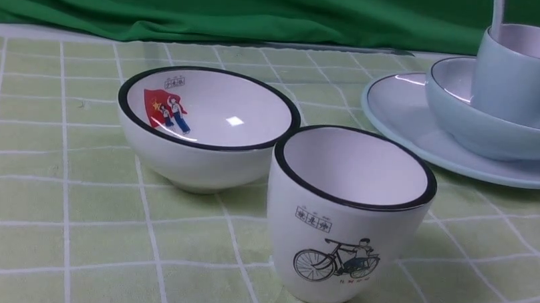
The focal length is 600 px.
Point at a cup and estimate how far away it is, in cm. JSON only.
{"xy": [351, 187], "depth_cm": 32.5}
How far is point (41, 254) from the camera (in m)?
0.322
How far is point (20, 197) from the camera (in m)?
0.360
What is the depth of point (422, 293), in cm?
33.6
